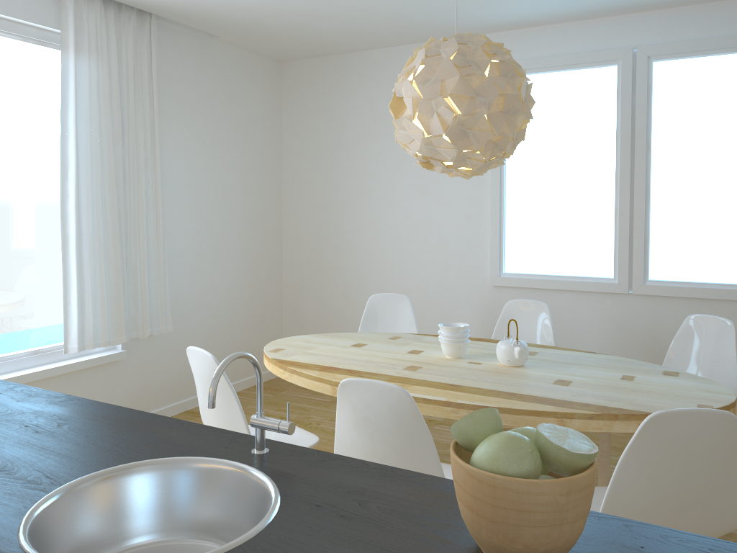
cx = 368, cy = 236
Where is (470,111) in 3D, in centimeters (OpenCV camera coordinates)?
(41, -50, 257)

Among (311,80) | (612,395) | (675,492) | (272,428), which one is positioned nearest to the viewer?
(272,428)

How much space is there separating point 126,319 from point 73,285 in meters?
0.40

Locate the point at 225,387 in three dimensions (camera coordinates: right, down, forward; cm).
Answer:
(-54, 57, 240)

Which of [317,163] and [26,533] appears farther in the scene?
[317,163]

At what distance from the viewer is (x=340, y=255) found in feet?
17.2

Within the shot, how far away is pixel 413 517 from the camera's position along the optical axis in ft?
3.31

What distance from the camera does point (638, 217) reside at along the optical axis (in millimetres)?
4077

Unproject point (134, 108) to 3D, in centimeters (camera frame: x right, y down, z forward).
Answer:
(-148, -81, 404)

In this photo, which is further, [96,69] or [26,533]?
[96,69]

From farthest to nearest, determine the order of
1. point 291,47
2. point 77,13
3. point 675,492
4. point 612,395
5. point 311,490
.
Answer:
point 291,47 > point 77,13 > point 612,395 > point 675,492 > point 311,490

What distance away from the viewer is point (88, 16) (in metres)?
3.74

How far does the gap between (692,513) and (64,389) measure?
331cm

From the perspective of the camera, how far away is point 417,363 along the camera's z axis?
2.95 meters

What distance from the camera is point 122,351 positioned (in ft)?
13.2

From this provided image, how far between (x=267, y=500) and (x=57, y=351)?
312 centimetres

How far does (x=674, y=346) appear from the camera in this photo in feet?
11.1

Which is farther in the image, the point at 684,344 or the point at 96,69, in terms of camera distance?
the point at 96,69

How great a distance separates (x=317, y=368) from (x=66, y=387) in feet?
5.88

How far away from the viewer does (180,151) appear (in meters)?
4.47

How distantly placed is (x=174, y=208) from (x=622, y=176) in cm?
301

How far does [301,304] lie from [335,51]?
6.93ft

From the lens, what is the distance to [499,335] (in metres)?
3.85
